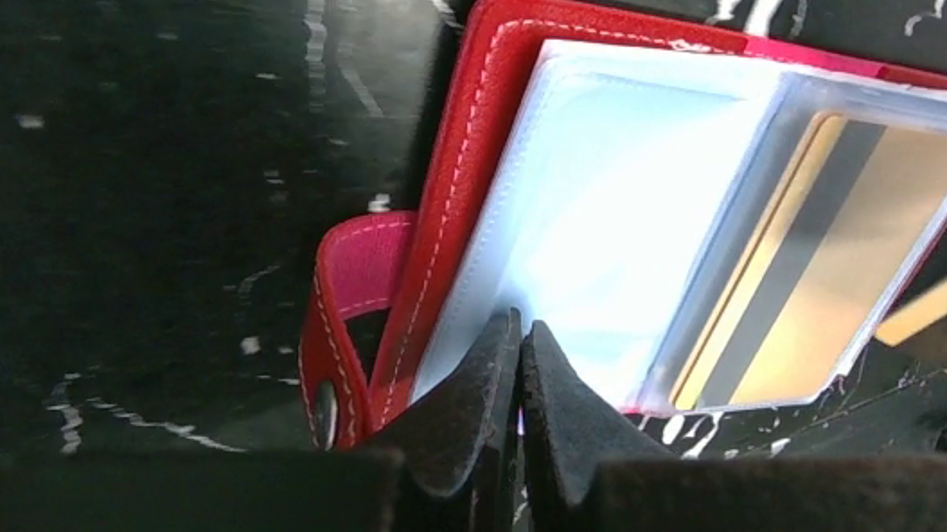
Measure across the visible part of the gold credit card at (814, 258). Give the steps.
Physical span ≈ 8.5 cm
Edge pixels: (719, 405), (900, 128)
Apparent span = √((900 - 719)² + (405 - 128)²) = 331 px
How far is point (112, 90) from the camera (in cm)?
9.5
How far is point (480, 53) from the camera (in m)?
0.11
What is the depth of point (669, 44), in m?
0.13
